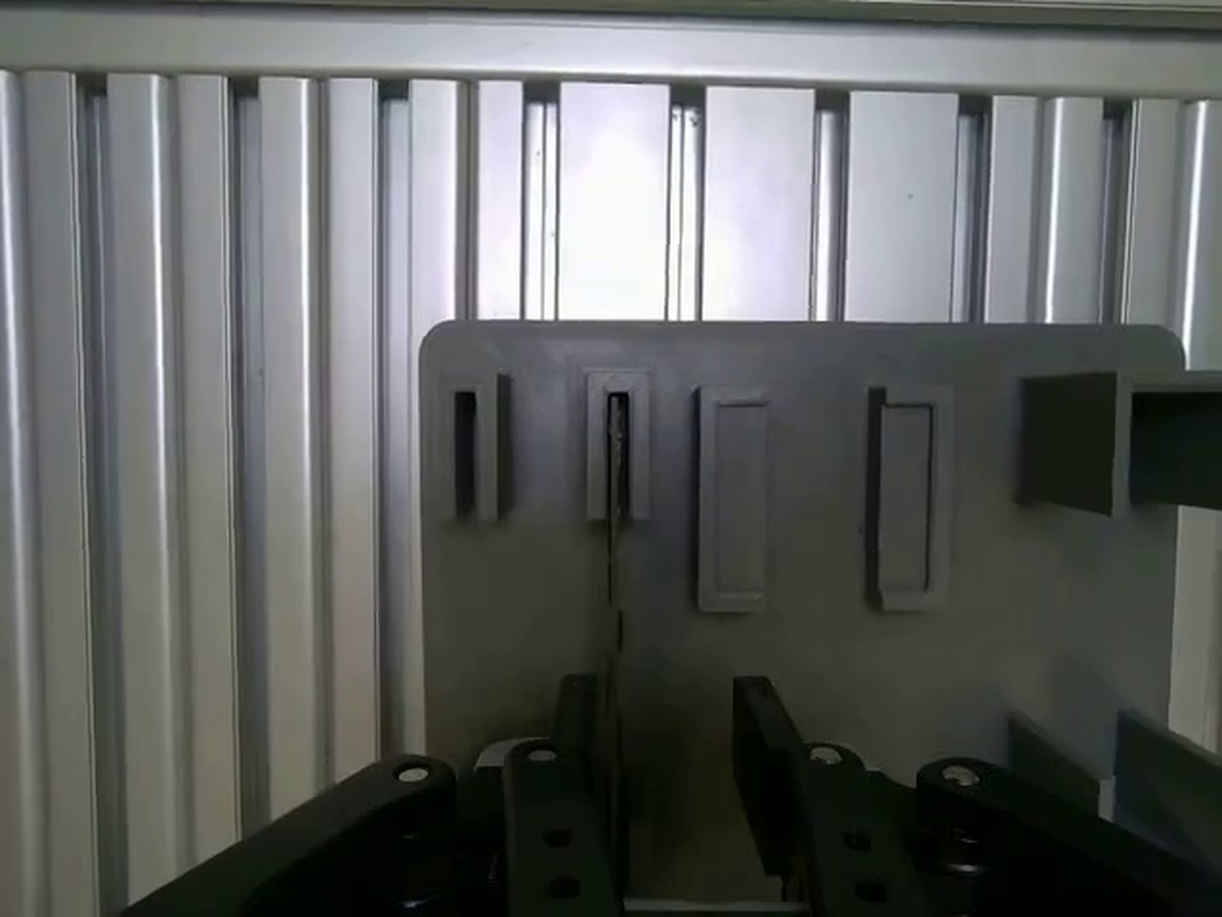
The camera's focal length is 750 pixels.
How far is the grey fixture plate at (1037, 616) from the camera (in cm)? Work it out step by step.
Actual size ≈ 20.7 cm
Edge pixels: (424, 611), (1171, 611)
Size in pixels = 1171 - 424 = 747 px
Distance from the camera = focal length * actual size / size in pixels = 750 * 20.7 / 747 = 20.8 cm
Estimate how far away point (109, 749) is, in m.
0.21
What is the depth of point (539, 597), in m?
0.20
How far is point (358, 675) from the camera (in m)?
0.21
